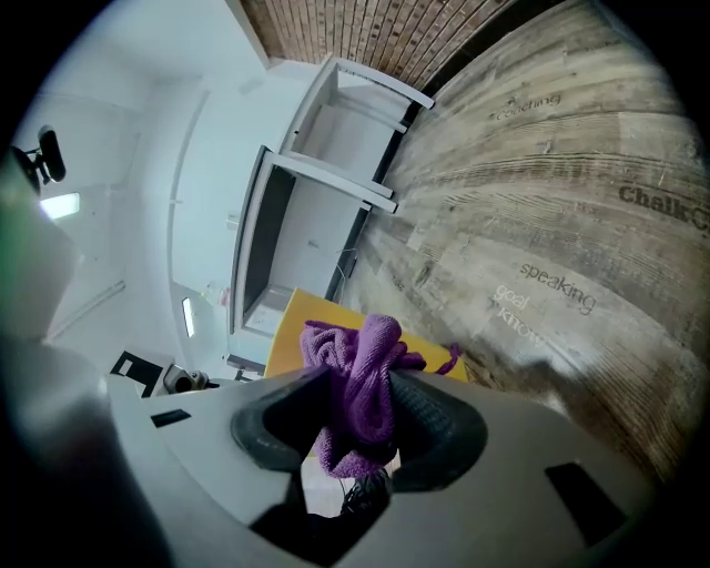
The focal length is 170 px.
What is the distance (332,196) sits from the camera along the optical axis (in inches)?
55.28

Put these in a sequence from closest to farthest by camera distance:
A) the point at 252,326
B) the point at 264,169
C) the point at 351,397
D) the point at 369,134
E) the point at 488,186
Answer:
1. the point at 351,397
2. the point at 488,186
3. the point at 264,169
4. the point at 252,326
5. the point at 369,134

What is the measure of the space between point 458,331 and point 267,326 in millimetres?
1674

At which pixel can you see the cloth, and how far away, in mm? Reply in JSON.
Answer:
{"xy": [362, 371], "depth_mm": 92}

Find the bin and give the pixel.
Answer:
(291, 318)

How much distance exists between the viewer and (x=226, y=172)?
3.716ft

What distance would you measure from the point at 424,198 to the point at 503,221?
1.281 ft

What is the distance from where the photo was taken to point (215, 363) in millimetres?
2342

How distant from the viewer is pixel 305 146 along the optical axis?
113.4 cm

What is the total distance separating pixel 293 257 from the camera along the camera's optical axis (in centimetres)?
159.2

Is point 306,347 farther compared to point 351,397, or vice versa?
point 306,347

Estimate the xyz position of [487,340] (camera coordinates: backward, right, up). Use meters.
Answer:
(-0.222, 0.204, -0.088)

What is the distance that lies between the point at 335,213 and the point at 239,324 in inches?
48.08

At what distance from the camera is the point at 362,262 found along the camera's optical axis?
1.136m

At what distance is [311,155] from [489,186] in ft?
4.739

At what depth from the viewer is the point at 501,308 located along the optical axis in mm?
215

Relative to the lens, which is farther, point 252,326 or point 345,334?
point 252,326

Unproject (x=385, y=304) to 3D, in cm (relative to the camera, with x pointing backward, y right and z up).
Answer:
(-61.3, 9.5, -7.3)

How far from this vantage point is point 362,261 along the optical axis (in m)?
1.149
